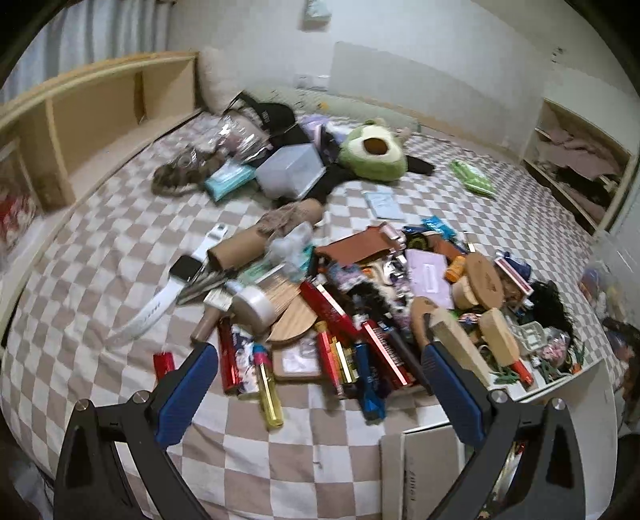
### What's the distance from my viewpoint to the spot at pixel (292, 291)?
10.5 inches

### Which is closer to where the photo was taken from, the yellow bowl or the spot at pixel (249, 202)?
I don't see any yellow bowl in this image.

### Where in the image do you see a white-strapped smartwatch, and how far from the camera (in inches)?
(179, 275), 10.6 inches

